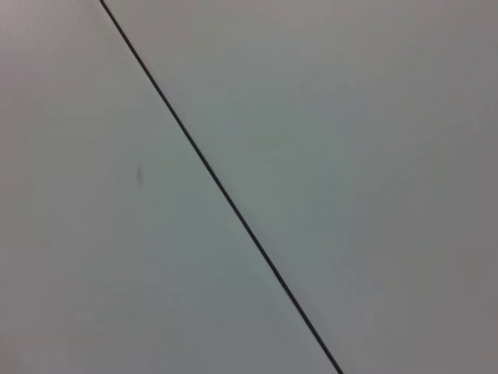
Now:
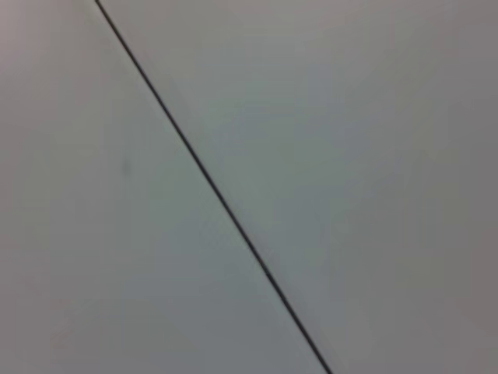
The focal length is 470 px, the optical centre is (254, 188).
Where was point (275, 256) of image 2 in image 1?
[280, 253]
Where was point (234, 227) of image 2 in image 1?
[241, 226]
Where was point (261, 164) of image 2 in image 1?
[265, 163]
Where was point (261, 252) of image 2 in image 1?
[266, 249]
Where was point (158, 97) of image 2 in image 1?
[165, 99]
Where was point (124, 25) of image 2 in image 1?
[130, 27]
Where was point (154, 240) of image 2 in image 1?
[165, 239]
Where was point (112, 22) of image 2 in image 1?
[118, 25]
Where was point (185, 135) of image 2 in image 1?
[192, 136]
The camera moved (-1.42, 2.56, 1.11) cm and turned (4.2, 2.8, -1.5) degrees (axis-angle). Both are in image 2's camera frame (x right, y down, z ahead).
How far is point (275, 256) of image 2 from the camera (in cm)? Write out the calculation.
In image 1: (280, 253)
Lens distortion: small
Corrected for the turn = (280, 253) rotated by (-4.2, -2.8, 1.5) degrees = (255, 289)
Parallax in y = 289 - 256 = 33 px
Pixels from centre = 289 - 188 = 101 px
Depth = (focal length * move down - pixels from centre * move ahead) / parallax = (470 * 2.56 - 101 * 1.11) / 33 = (1203.2 - 112.11) / 33 = 1091.09 / 33 = 33.1 cm
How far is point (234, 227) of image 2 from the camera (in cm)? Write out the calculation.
In image 1: (241, 226)
Lens distortion: small
Corrected for the turn = (241, 226) rotated by (-4.2, -2.8, 1.5) degrees = (216, 260)
Parallax in y = 260 - 227 = 33 px
Pixels from centre = 260 - 188 = 72 px
Depth = (focal length * move down - pixels from centre * move ahead) / parallax = (470 * 2.56 - 72 * 1.11) / 33 = (1203.2 - 79.92) / 33 = 1123.28 / 33 = 34.0 cm
